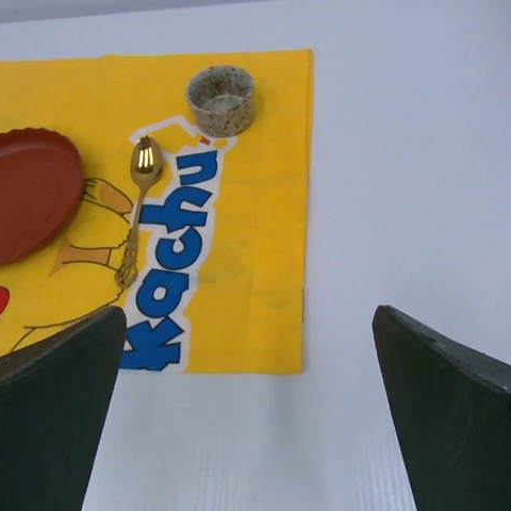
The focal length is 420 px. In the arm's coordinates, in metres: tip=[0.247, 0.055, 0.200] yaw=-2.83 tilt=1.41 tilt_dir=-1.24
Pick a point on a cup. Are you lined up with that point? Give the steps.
Cup: at (221, 100)
Spot straight below the gripper: (280, 415)
Offset right in the image ≈ -0.054 m
Offset up in the image ≈ 0.328 m
Image right, in the arm's axes = (cos(yaw), sin(yaw)) = (cos(-2.83), sin(-2.83)) = (-0.952, -0.307)
Image up, in the arm's axes = (-sin(yaw), cos(yaw)) = (0.307, -0.952)
Move = offset right × image right + offset up × image up = -0.054 × (-0.952, -0.307) + 0.328 × (0.307, -0.952) = (0.152, -0.296) m
Target = tip + move = (0.247, 0.055) + (0.152, -0.296) = (0.399, -0.241) m
Distance to move = √(0.152² + (-0.296)²) = 0.333 m
Lined up (within 0.02 m)? 0.333 ≥ 0.02, so no
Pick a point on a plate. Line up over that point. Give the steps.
Plate: at (1, 197)
Spot straight below the gripper: (280, 415)
Offset right in the image ≈ -0.285 m
Offset up in the image ≈ 0.220 m
Image right, in the arm's axes = (cos(yaw), sin(yaw)) = (cos(-2.83), sin(-2.83)) = (-0.952, -0.307)
Image up, in the arm's axes = (-sin(yaw), cos(yaw)) = (0.307, -0.952)
Move = offset right × image right + offset up × image up = -0.285 × (-0.952, -0.307) + 0.220 × (0.307, -0.952) = (0.339, -0.122) m
Target = tip + move = (0.247, 0.055) + (0.339, -0.122) = (0.586, -0.067) m
Distance to move = √(0.339² + (-0.122)²) = 0.360 m
Lined up before the move (within 0.02 m)? 0.360 ≥ 0.02, so no
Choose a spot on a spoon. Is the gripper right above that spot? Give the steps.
Spoon: at (136, 208)
Spot straight below the gripper: (280, 415)
Offset right in the image ≈ -0.135 m
Offset up in the image ≈ 0.195 m
Image right, in the arm's axes = (cos(yaw), sin(yaw)) = (cos(-2.83), sin(-2.83)) = (-0.952, -0.307)
Image up, in the arm's axes = (-sin(yaw), cos(yaw)) = (0.307, -0.952)
Move = offset right × image right + offset up × image up = -0.135 × (-0.952, -0.307) + 0.195 × (0.307, -0.952) = (0.188, -0.144) m
Target = tip + move = (0.247, 0.055) + (0.188, -0.144) = (0.435, -0.089) m
Distance to move = √(0.188² + (-0.144)²) = 0.237 m
Lined up (within 0.02 m)? 0.237 ≥ 0.02, so no
